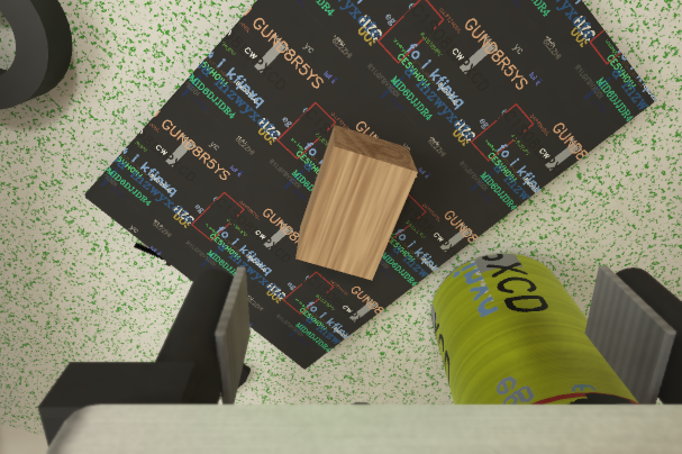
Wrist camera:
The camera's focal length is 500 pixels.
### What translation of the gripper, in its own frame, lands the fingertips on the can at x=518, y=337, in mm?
Right 51 mm, down 53 mm and forward 56 mm

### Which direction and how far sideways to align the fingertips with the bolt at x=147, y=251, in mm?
Left 110 mm

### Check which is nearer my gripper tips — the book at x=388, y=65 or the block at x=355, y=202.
The block

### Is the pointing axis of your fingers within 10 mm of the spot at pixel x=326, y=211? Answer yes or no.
No

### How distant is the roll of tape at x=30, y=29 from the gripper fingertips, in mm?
Roughly 175 mm

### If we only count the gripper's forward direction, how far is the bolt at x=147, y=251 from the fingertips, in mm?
Roughly 116 mm

